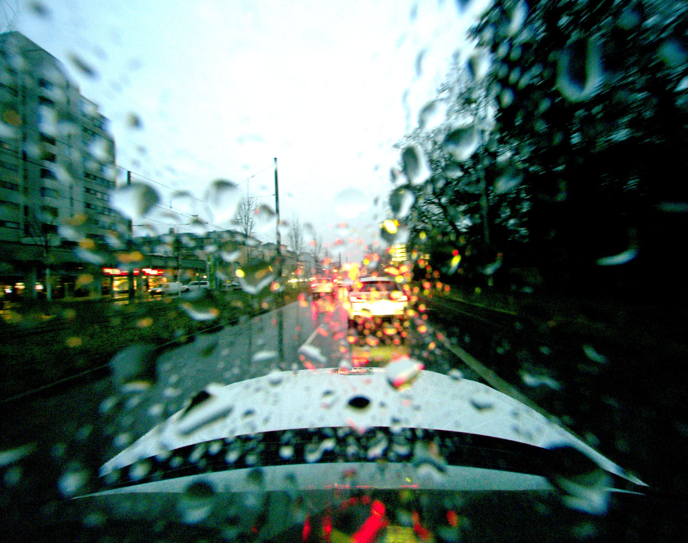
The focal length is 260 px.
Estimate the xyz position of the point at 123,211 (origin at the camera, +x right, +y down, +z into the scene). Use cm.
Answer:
(-5460, -1394, 6221)

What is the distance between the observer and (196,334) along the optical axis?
6.79 meters

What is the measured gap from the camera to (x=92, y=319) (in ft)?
34.0

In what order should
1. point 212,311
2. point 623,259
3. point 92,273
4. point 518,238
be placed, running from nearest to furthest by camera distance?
point 623,259
point 518,238
point 212,311
point 92,273

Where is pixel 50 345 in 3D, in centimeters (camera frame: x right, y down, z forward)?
(-692, 174, 597)

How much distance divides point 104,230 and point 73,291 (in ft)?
50.6

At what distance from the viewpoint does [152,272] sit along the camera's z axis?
46608 mm

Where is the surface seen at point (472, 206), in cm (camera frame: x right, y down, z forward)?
(627, -319, 1308)

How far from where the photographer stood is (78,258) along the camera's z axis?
109 ft

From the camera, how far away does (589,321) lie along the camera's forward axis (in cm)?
530

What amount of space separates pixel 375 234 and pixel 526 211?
1078 inches

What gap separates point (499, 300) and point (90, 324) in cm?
1435

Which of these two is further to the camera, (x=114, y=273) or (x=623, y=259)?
(x=114, y=273)

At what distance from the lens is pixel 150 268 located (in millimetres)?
51272

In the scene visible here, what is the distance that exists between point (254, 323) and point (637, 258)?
10059 millimetres

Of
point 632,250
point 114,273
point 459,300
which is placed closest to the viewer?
point 632,250

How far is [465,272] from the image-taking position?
15.6 meters

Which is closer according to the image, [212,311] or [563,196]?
[563,196]

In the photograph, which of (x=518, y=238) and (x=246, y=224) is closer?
(x=518, y=238)

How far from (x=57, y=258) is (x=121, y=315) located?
3159cm

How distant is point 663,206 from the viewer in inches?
207

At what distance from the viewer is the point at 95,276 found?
3685cm

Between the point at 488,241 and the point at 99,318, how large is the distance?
55.0 feet
